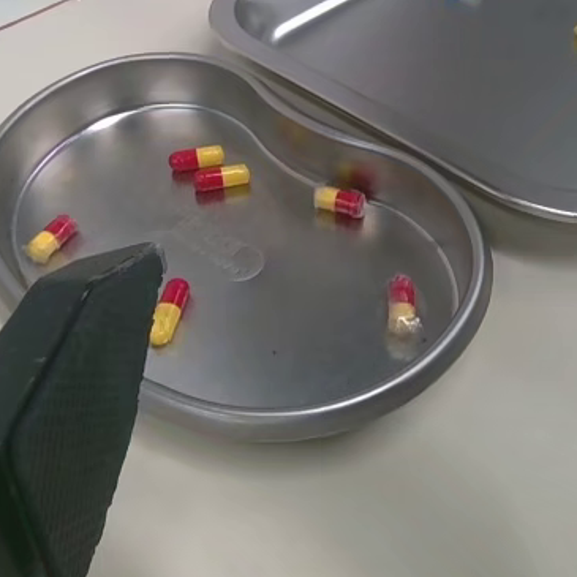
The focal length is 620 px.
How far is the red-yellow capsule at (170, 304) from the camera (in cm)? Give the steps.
Physical span ≈ 2.1 cm
Endpoints: (155, 344), (181, 280)
Span in the image = √((181 − 155)² + (344 − 280)²) = 69 px
Distance = focal length × physical span / span in the image = 620 × 2.1 / 69 = 18.9 cm
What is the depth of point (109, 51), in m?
0.289
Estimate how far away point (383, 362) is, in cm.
17.4
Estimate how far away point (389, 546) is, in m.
0.139
